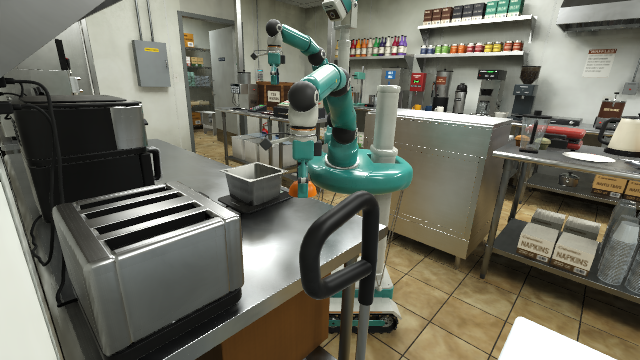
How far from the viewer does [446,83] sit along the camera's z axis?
3955 mm

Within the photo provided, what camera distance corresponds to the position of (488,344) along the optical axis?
1.535 meters

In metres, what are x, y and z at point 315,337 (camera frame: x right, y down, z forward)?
(-0.017, 0.594, 1.142)

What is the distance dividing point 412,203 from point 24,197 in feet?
6.826

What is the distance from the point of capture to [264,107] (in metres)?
3.493

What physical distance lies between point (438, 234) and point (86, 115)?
2060 mm

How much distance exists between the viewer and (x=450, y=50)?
155.12 inches

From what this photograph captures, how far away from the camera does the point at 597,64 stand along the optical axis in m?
3.194

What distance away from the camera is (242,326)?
0.563 m

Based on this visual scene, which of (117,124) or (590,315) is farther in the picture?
(590,315)

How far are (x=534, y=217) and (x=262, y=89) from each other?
3.026 metres

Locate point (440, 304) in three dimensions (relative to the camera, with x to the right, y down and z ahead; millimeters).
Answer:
(718, 742, 1803)

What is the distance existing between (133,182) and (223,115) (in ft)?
10.000

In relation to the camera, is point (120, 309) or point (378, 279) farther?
point (378, 279)

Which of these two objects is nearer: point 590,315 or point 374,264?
point 374,264

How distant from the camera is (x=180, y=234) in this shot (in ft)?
1.485

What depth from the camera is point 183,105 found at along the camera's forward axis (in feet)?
14.797

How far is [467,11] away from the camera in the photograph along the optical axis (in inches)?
146.26

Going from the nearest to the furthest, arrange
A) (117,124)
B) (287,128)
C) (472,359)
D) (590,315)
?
(117,124) → (472,359) → (590,315) → (287,128)

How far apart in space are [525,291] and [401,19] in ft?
13.263

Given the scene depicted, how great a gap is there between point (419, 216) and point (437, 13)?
3.101 m

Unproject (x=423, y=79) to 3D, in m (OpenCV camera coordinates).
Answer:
(1.390, -1.350, 4.063)

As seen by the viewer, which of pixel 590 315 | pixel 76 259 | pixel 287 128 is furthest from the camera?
pixel 287 128
